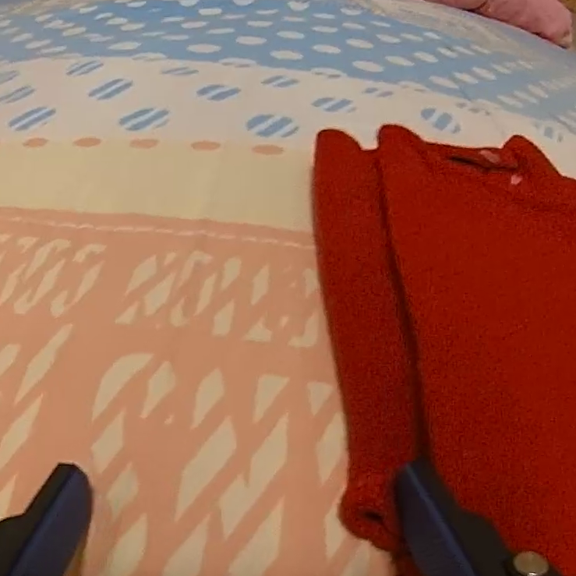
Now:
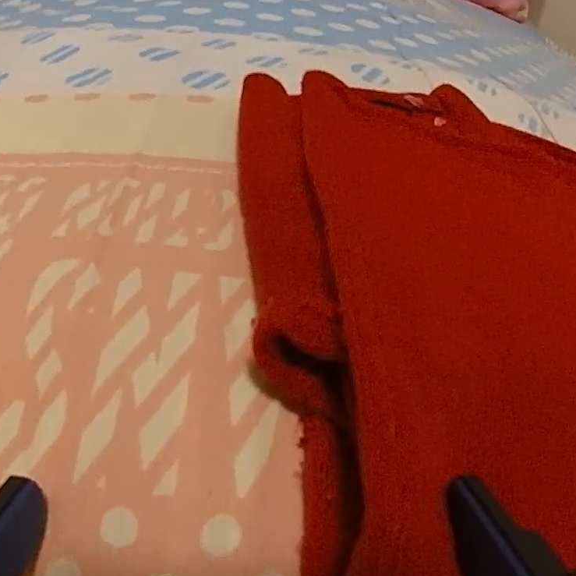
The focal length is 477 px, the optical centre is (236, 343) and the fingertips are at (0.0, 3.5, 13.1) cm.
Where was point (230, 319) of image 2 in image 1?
[321, 436]
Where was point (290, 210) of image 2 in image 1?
[375, 301]
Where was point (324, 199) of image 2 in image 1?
[408, 282]
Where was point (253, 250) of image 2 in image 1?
[339, 353]
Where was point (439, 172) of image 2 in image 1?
[519, 241]
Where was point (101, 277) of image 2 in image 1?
[177, 379]
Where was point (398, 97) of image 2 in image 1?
[475, 153]
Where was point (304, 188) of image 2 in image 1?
[388, 270]
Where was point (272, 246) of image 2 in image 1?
[358, 348]
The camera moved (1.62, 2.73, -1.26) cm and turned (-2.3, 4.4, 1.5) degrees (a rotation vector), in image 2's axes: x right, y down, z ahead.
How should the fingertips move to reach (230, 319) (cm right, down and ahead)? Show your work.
Match in image 1: (321, 436)
Lens distortion: small
With the camera's turn undone = (321, 436) rotated by (2.3, -4.4, -1.5) degrees = (285, 414)
Shift in y = 414 - 319 = 95 px
Pixels from centre = 414 - 343 = 71 px
Depth = (focal length · move down - pixels from centre · move ahead) / shift = (477 · 2.73 - 71 · (-1.26)) / 95 = (1302.21 - (-89.46)) / 95 = 1391.67 / 95 = 14.6 cm
Right of the camera = (x - centre x) · depth / focal length = (230 - 236) · 14.6 / 477 = -0.2 cm
Down from the camera = (y - centre y) · depth / focal length = (319 - 343) · 14.6 / 477 = -0.7 cm
From the fingertips = (right, down, depth) - fingertips = (-0.2, -0.7, 14.6) - (0.0, 3.5, 13.1) = (-0.2, -4.2, 1.5) cm
Would the fingertips close on that exact spot? no
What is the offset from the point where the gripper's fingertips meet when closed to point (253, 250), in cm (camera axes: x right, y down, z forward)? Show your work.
Match in image 1: (339, 353)
Lens distortion: small
With the camera's turn undone = (339, 353) rotated by (2.3, -4.4, -1.5) degrees = (301, 332)
Shift in y = 332 - 250 = 82 px
Pixels from centre = 332 - 343 = -11 px
Depth = (focal length · move down - pixels from centre · move ahead) / shift = (477 · 2.73 - (-11) · (-1.26)) / 82 = (1302.21 - 13.86) / 82 = 1288.35 / 82 = 15.7 cm
Right of the camera = (x - centre x) · depth / focal length = (253 - 236) · 15.7 / 477 = 0.6 cm
Down from the camera = (y - centre y) · depth / focal length = (250 - 343) · 15.7 / 477 = -3.1 cm
From the fingertips = (right, down, depth) - fingertips = (0.6, -3.1, 15.7) - (0.0, 3.5, 13.1) = (0.6, -6.6, 2.6) cm
Would the fingertips close on that exact spot? no
